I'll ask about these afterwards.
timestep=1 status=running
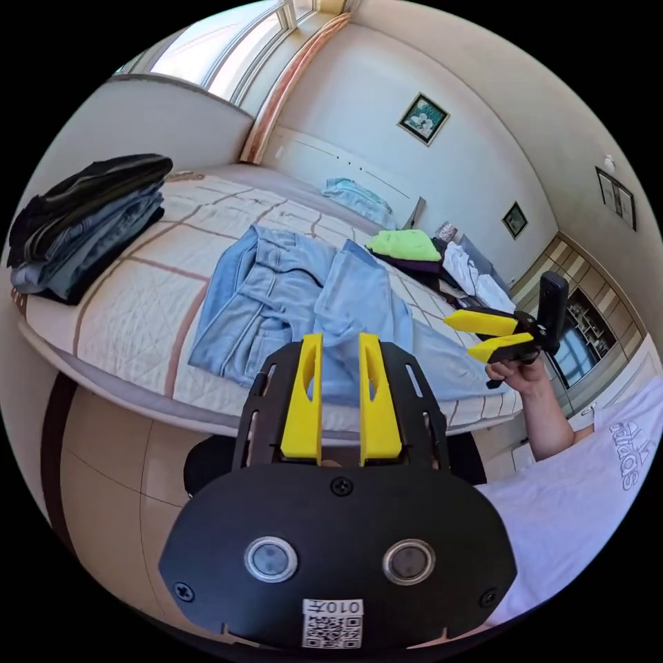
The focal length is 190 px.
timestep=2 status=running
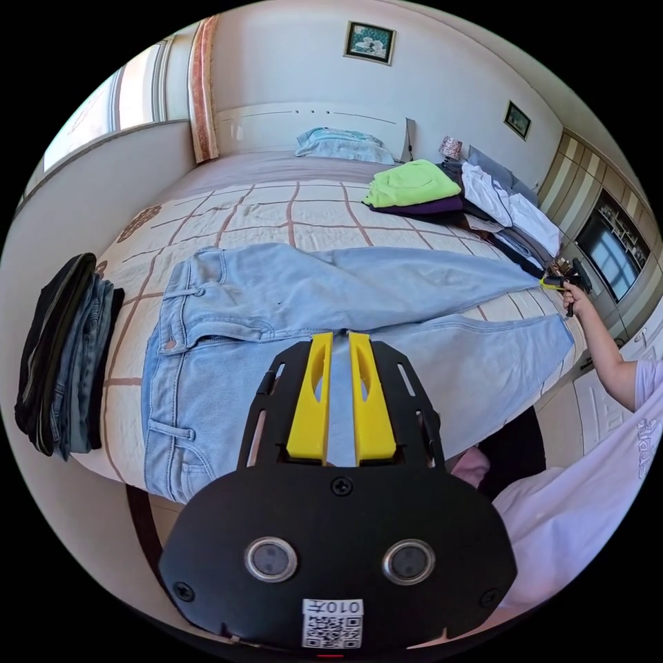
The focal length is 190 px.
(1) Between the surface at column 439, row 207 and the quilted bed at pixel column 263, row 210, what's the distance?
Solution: 25.2 in
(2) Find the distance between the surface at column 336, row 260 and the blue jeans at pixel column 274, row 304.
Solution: 8.1 in
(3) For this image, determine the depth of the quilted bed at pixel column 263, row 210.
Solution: 21.4 in
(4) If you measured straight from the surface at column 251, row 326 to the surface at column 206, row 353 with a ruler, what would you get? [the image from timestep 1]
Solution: 3.0 in
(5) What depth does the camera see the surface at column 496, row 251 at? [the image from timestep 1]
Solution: 104.5 in
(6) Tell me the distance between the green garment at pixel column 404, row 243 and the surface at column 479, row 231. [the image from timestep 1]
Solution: 115.0 in
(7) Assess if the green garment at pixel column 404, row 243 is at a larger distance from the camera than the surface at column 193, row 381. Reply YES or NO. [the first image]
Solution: YES
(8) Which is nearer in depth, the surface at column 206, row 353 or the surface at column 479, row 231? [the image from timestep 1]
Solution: the surface at column 206, row 353
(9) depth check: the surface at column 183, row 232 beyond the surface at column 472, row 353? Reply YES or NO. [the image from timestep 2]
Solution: YES
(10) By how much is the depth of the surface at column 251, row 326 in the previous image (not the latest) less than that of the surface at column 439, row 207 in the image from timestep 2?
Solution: 11.8 in
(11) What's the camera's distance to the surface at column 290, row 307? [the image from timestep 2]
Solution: 11.4 in
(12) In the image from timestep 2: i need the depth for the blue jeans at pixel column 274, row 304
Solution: 11.8 in
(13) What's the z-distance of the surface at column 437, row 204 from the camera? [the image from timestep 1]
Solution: 85.1 in
